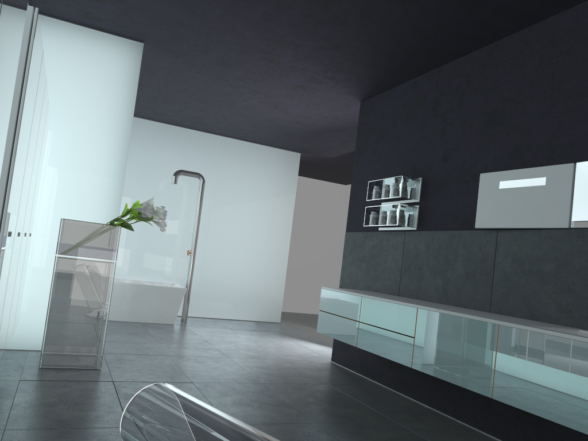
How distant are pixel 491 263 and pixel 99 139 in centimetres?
454

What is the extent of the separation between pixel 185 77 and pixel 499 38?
4.28 meters

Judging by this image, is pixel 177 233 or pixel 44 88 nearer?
pixel 44 88

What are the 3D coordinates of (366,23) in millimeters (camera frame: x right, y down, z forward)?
(726, -2083, 5090)

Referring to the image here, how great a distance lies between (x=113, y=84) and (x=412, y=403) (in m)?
4.99

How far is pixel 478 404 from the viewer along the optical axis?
472 cm

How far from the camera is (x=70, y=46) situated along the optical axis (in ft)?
19.3

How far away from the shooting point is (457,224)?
17.4 ft

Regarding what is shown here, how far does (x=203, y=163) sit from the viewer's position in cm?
1042

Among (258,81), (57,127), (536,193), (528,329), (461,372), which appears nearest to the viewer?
(528,329)

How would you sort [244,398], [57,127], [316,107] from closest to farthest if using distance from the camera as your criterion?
[244,398] < [57,127] < [316,107]

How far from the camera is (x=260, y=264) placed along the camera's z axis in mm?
10923

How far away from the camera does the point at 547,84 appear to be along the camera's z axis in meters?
4.50

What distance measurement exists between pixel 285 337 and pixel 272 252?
2495 mm

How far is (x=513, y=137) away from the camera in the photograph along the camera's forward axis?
15.7ft

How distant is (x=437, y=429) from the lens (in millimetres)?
4568

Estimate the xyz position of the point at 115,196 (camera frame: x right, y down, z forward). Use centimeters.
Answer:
(-213, -42, 608)

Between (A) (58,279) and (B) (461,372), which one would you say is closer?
(B) (461,372)

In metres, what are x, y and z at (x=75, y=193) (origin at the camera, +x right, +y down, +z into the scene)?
(-2.53, -0.44, 5.90)

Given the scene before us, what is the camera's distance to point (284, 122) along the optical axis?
9.02 meters

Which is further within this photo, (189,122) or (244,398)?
(189,122)

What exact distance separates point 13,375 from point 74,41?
374 centimetres

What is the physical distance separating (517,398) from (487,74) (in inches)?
129
